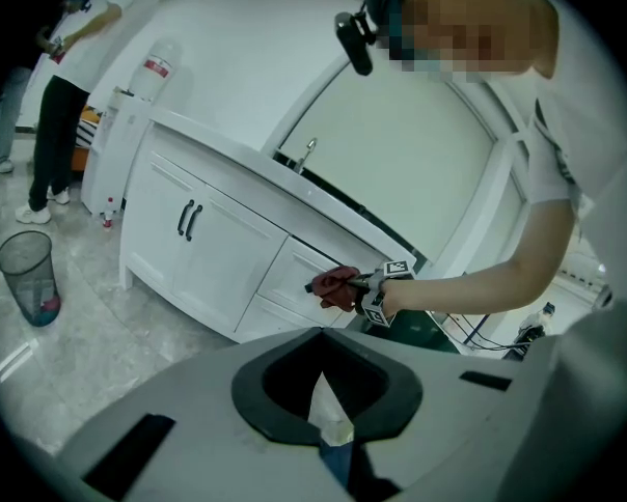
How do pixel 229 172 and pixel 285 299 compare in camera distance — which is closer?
pixel 229 172

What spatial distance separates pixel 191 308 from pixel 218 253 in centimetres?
28.9

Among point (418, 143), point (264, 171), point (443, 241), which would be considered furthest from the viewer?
point (443, 241)

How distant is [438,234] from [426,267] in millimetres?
319

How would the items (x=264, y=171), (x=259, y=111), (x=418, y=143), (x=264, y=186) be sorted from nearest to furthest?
(x=264, y=171) → (x=264, y=186) → (x=259, y=111) → (x=418, y=143)

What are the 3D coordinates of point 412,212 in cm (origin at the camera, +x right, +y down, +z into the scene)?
(76.5, -30.5, 107.4)

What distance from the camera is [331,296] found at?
0.45 meters

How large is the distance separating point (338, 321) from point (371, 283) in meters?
0.24

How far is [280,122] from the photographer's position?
766 mm

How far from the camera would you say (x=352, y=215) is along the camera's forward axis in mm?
387

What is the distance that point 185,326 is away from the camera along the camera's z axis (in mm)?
573

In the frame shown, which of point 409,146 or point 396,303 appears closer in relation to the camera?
point 396,303

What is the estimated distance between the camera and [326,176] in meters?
1.00

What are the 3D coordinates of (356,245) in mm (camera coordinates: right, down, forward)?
(125, -17, 446)

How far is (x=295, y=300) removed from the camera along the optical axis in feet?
1.63

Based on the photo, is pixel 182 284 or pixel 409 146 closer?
pixel 182 284

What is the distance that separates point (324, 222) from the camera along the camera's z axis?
1.392 ft

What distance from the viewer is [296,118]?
871mm

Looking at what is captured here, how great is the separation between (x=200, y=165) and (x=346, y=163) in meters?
0.89

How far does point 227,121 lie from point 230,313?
1060mm

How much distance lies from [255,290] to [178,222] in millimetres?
342

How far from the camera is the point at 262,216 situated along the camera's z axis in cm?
42.1

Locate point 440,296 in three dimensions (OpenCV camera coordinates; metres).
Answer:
(0.256, 0.091, 0.257)
